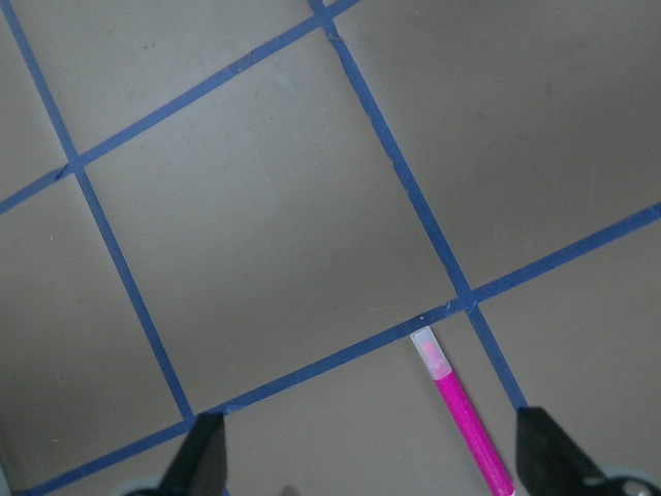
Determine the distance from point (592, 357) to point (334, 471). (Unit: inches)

around 8in

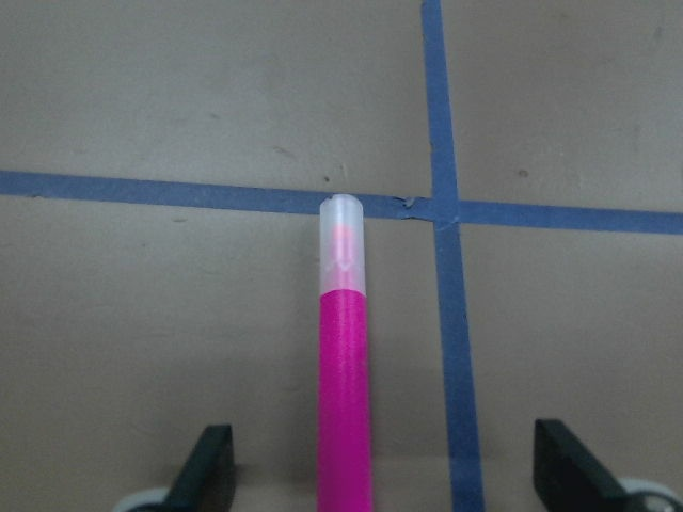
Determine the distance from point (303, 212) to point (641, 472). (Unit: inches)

around 6in

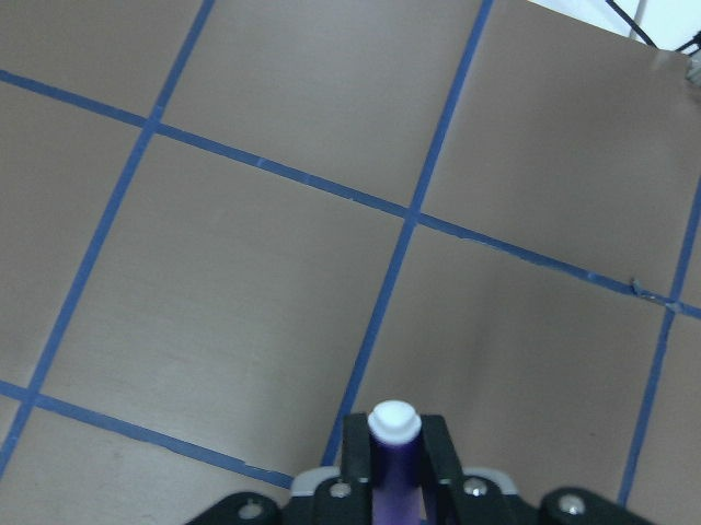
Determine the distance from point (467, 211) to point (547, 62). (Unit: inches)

around 7in

